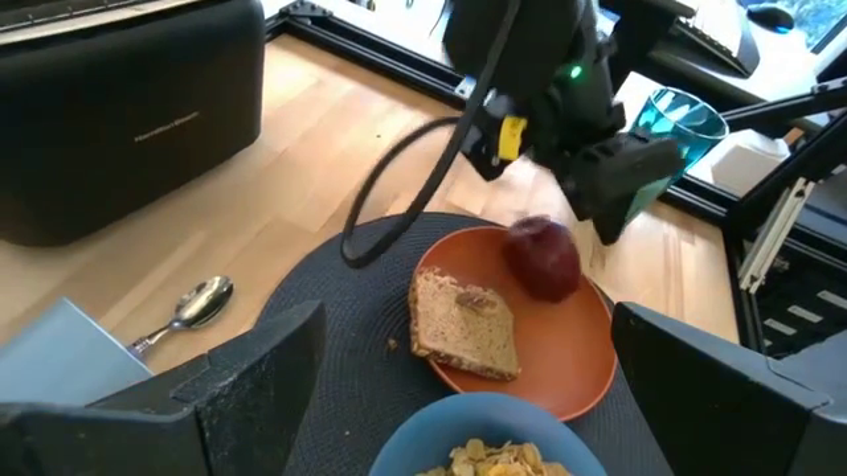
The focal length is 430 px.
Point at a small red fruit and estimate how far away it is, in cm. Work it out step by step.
Location: (543, 257)
Edges: (529, 216), (557, 302)
Size in the image = sqrt((557 - 529)^2 + (302 - 216)^2) = 90 px
Actual size: about 8.6 cm
Distance from the camera = focal length * actual size / size in the image = 430 * 8.6 / 90 = 41.1 cm
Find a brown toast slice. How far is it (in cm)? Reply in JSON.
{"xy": [463, 325], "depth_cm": 36.7}
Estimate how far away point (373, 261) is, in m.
0.412
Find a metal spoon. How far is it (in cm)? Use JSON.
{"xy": [192, 311], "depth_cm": 33.4}
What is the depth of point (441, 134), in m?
0.584
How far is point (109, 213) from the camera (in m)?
0.354
